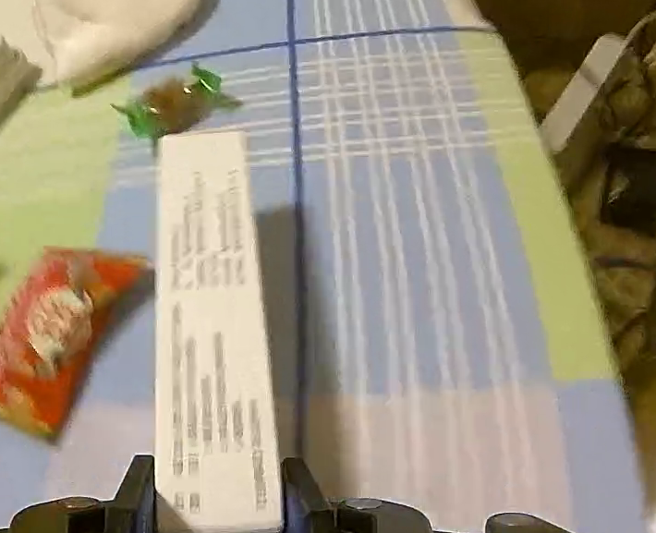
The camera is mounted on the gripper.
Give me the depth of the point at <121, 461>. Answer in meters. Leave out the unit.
0.189
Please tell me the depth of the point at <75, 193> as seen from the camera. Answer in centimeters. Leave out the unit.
26.4
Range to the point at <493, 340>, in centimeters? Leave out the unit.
20.3
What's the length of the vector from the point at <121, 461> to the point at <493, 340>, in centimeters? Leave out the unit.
11.6
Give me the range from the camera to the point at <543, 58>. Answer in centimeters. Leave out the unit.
80.7
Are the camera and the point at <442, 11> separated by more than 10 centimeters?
Yep.
